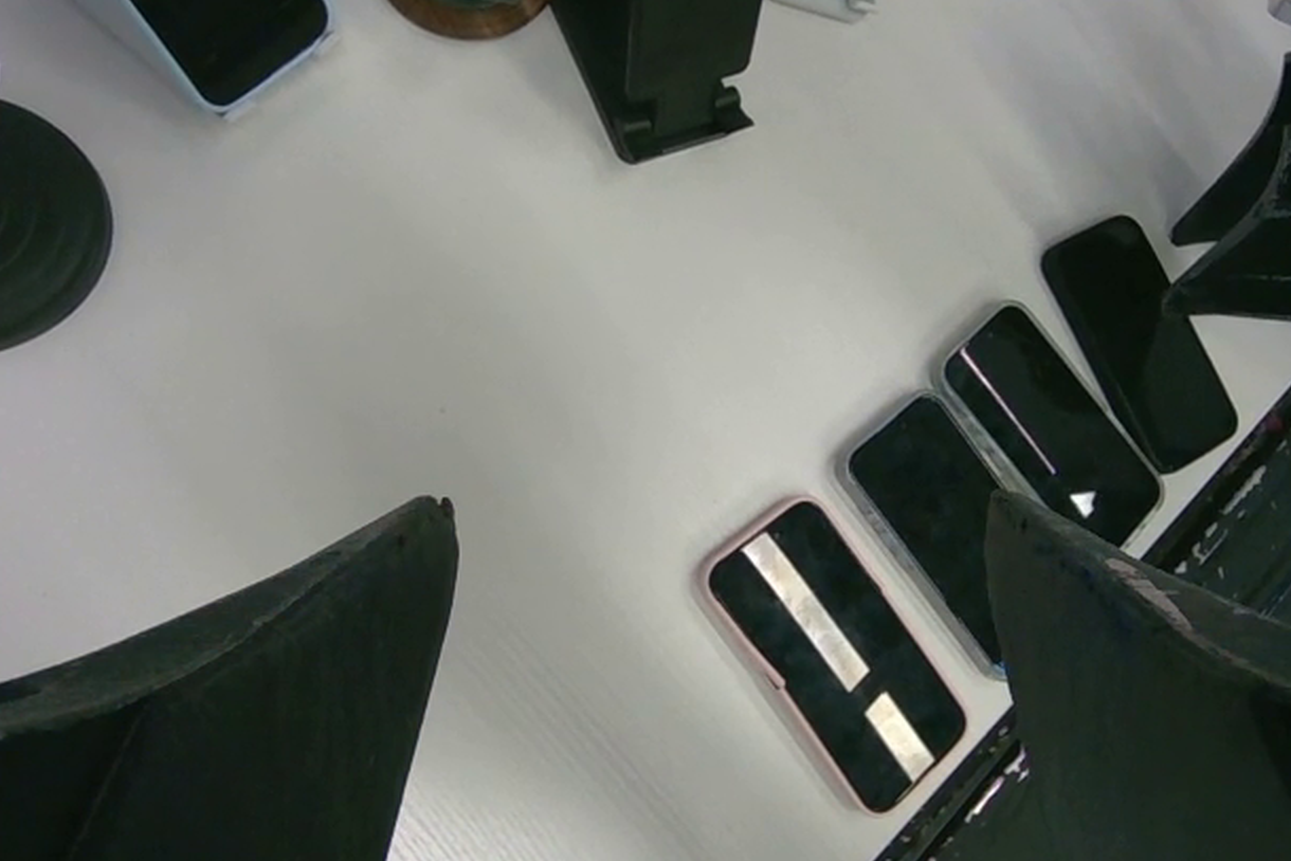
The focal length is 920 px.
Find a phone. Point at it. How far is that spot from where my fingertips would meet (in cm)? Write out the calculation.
Where the fingertips would meet: pixel (715, 513), depth ≈ 14.9 cm
Phone: pixel (796, 597), depth ≈ 44.5 cm
Forward = object depth - fingertip depth = 44.5 - 14.9 = 29.6 cm
Right of the fingertips ≈ 3.6 cm
Down from the fingertips ≈ 7.8 cm
Straight-line distance = sqrt(forward^2 + right^2 + down^2) = sqrt(29.6^2 + 3.6^2 + 7.8^2) = 30.8 cm
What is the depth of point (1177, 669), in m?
0.084
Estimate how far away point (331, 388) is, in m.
0.409
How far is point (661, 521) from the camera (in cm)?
44.2
